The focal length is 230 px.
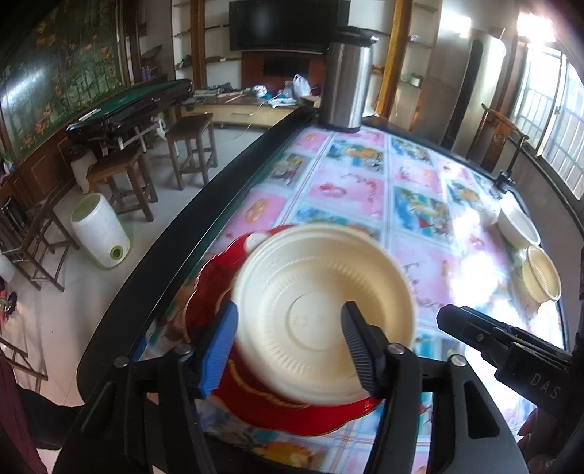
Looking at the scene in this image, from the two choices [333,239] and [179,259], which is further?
[179,259]

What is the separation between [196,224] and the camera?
298mm

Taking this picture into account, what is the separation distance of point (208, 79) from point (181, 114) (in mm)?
623

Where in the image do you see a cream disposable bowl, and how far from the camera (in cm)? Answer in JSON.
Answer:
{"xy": [321, 302], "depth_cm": 18.0}

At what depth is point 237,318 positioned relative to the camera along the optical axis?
11.7 centimetres

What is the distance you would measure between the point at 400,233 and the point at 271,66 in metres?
2.499

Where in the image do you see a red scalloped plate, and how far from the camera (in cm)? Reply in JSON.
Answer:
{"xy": [285, 405], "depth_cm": 14.0}

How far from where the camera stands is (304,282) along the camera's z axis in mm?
185

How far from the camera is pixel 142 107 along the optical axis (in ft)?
3.463

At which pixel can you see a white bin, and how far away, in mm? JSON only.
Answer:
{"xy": [100, 229], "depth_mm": 894}

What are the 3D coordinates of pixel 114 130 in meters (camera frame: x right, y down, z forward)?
(-1.098, -0.730, 0.940)

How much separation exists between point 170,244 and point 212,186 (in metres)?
0.133

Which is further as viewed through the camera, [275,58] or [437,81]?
[275,58]

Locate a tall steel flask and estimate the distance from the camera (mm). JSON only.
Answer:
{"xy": [347, 87], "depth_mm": 453}

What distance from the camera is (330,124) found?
54.0 cm

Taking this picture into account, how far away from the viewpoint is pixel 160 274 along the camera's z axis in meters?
0.243

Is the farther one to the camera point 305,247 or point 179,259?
point 179,259

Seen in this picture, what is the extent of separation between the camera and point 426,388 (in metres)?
0.061

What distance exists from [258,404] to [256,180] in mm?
325

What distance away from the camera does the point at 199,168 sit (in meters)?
1.435

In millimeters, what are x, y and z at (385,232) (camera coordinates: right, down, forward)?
(143, -22, 315)
